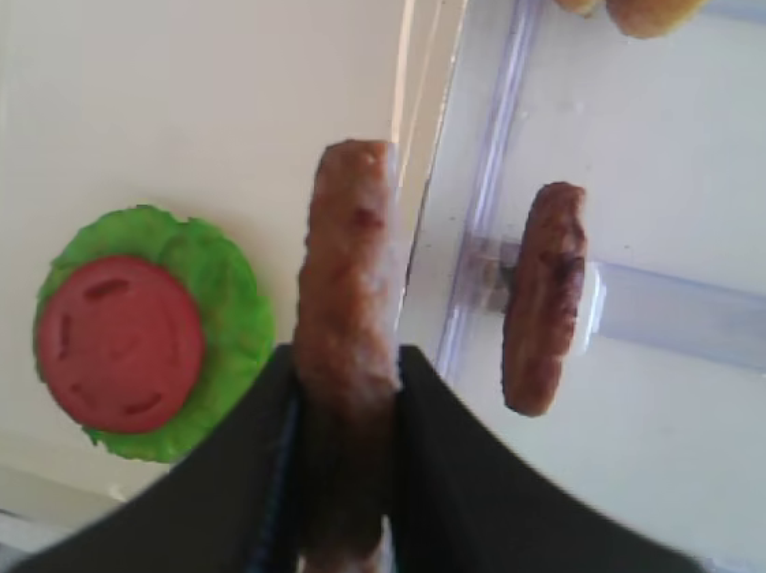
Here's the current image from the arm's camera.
Estimate the camera's range to the tomato slice. Reply in plain English.
Answer:
From the viewpoint of this photo, the tomato slice is 316 millimeters away.
Estimate the tomato slice's real width, not how big it looks in the image. Reply in plain English.
Answer:
The width across the tomato slice works out to 80 millimeters.
